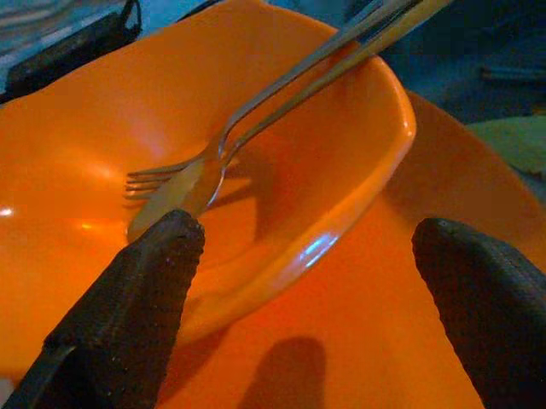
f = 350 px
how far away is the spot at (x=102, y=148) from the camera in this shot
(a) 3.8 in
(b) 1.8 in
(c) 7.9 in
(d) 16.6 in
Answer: (c)
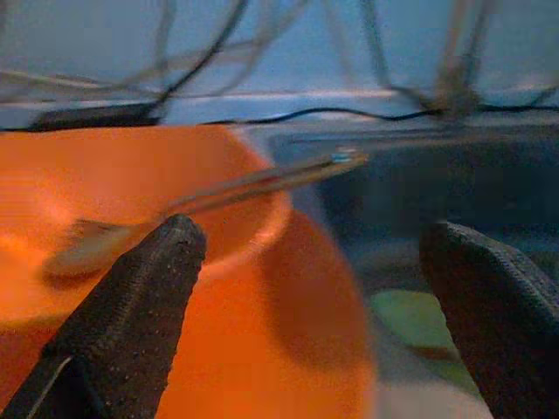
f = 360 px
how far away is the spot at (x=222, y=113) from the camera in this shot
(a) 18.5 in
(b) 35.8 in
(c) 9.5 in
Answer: (a)
